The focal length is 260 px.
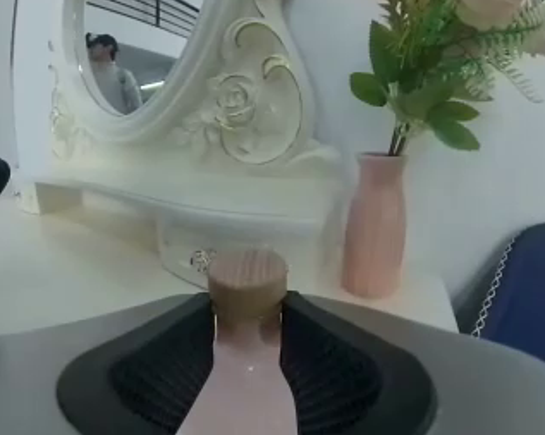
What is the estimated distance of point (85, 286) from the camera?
0.24 meters

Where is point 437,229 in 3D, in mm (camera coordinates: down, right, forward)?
(20, 200, 297)

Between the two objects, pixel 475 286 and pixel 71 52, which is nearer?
pixel 475 286

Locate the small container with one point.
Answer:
(241,401)

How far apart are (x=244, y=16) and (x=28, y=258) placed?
1.449 feet

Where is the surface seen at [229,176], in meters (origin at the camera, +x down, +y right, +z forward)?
(-0.055, -0.058, 0.343)

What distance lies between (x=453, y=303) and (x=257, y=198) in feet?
0.98

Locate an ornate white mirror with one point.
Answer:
(145, 6)

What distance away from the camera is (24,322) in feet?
0.58

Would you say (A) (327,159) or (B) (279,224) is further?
(A) (327,159)

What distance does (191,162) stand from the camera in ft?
1.21

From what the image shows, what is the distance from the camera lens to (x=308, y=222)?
190mm

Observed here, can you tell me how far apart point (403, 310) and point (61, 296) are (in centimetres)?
33.2

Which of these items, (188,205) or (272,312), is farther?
(188,205)

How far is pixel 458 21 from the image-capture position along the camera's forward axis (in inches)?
3.61

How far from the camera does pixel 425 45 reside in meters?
0.12

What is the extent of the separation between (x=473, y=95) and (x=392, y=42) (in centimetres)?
6.2

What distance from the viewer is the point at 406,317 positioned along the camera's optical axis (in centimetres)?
21.7

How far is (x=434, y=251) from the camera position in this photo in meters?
0.31
